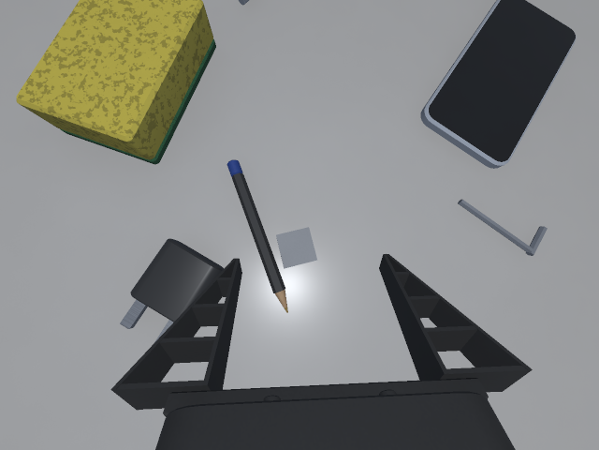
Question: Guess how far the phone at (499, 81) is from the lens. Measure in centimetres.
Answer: 18.1 centimetres

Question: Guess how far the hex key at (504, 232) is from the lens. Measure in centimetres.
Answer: 16.5 centimetres

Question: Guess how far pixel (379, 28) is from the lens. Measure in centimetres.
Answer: 19.2 centimetres

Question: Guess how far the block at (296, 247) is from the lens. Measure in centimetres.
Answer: 13.7 centimetres

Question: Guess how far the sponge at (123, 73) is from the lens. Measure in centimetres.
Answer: 13.5 centimetres

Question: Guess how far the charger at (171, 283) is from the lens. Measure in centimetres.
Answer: 13.2 centimetres

